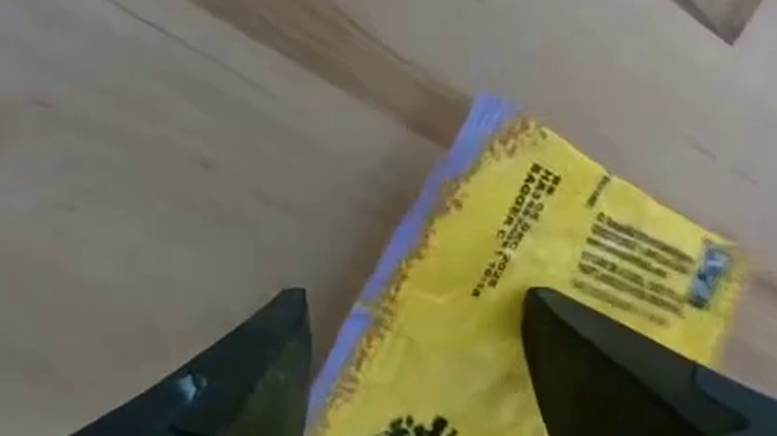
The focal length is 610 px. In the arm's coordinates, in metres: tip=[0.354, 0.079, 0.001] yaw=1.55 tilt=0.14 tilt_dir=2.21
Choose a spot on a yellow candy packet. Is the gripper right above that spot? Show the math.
Yellow candy packet: at (464, 353)
Going straight down, the gripper lands at: (435, 321)
Error right in the image: about 0.005 m
Error up in the image: about -0.006 m
Image right, in the arm's axes = (cos(yaw), sin(yaw)) = (cos(1.55), sin(1.55)) = (0.021, 1.000)
Image up, in the arm's axes = (-sin(yaw), cos(yaw)) = (-1.000, 0.021)
Move = error right * image right + error up * image up = 0.005 * (0.021, 1.000) + (-0.006) * (-1.000, 0.021) = (0.006, 0.005) m
New position = tip + move = (0.354, 0.079) + (0.006, 0.005) = (0.360, 0.084) m
Length of the move = sqrt(0.006^2 + 0.005^2) = 0.008 m
Lined up (within 0.02 m)? 0.008 < 0.02, so yes
